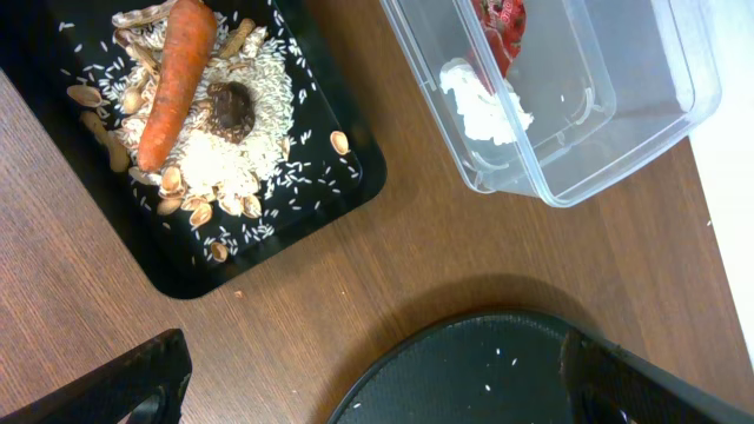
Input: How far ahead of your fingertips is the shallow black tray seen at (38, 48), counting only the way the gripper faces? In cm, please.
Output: 21.1
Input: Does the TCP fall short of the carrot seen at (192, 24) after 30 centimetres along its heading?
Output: no
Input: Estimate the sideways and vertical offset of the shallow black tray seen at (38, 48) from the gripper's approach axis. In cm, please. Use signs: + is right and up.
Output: (-23.2, 5.9)
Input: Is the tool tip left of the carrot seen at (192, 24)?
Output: no
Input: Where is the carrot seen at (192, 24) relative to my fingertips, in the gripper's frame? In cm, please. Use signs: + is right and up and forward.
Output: (-12.6, 7.4, 21.7)
